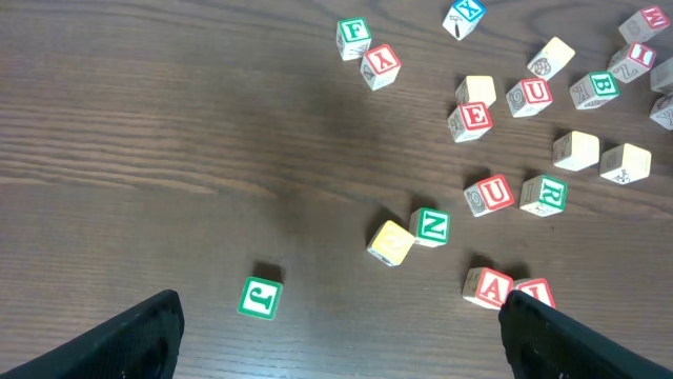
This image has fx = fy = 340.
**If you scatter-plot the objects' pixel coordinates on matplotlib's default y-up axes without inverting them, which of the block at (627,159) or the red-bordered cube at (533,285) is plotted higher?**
The red-bordered cube.

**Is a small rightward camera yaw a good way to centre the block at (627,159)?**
Yes.

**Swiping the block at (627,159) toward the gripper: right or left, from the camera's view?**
Left.

